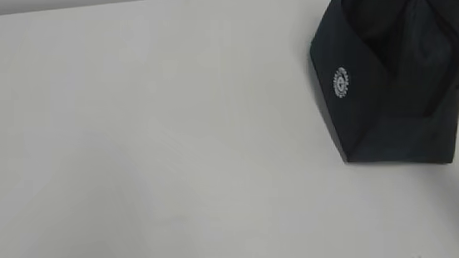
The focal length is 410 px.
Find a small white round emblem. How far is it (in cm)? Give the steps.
Location: (341, 80)
Edges: (341, 67), (341, 97)
Span in pixels = 97 - 67 = 30 px
True span ~ 3.3 cm
Distance from the camera = focal length * true span / span in pixels = 410 * 3.3 / 30 = 45.1 cm
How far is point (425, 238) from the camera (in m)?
0.39
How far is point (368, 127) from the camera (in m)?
0.40
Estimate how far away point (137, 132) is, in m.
0.46
